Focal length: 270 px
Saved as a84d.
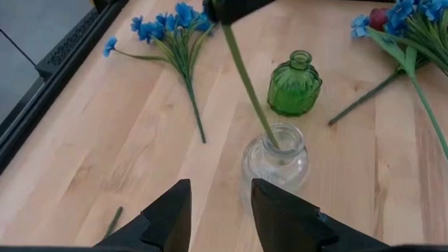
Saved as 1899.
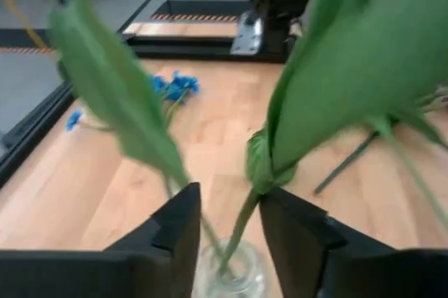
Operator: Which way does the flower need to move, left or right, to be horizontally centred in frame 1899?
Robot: Right.
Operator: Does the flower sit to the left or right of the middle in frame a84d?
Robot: Right.
